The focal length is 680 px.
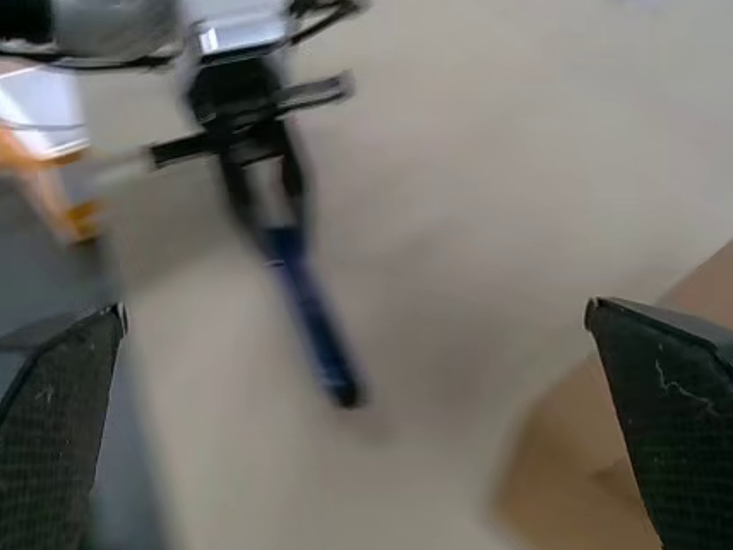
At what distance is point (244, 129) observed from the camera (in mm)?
315

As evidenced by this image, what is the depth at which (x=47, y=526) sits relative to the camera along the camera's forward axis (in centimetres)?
7.1

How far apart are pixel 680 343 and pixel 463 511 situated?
0.601 ft

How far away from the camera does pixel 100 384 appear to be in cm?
9.1

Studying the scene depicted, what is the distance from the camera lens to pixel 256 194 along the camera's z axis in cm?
31.8

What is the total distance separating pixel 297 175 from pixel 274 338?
0.261 ft

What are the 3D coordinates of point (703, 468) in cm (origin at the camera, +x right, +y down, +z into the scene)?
(3.7, 2.1, 7.6)

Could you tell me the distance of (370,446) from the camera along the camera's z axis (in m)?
0.266

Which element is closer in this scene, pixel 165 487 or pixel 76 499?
pixel 76 499

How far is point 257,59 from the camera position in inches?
12.34

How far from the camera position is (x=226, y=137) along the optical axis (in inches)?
12.31

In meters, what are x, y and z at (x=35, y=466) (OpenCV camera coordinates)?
(-0.035, 0.020, 0.069)

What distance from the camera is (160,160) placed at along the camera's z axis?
337 mm

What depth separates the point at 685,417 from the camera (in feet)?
0.261

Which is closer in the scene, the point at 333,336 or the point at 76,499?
the point at 76,499

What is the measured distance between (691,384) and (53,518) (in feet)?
0.239

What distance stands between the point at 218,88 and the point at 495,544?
0.734 feet

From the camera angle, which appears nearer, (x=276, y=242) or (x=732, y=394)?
(x=732, y=394)

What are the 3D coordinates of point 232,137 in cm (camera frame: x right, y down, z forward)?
(-6.3, -6.5, 31.3)

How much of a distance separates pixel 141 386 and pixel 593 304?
0.223 meters
